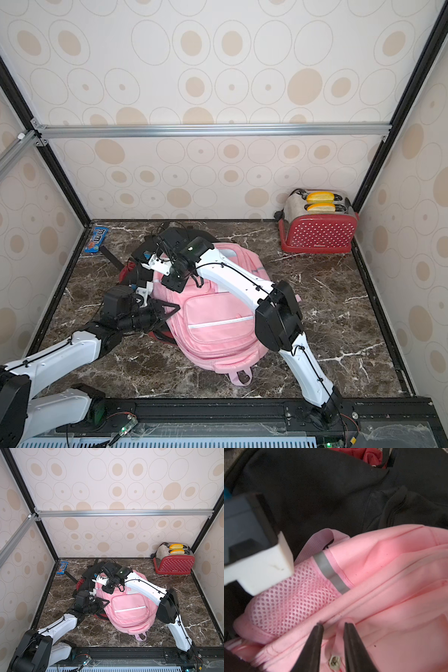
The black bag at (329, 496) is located 14.2cm from the end effector's fingertips.
